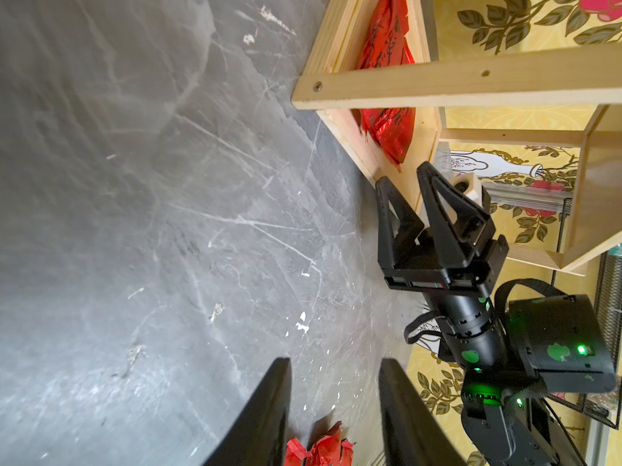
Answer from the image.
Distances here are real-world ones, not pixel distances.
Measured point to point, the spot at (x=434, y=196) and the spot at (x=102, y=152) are 0.201 metres apart.
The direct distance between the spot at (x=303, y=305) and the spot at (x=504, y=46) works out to 0.500 metres.
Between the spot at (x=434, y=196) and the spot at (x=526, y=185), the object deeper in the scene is the spot at (x=526, y=185).
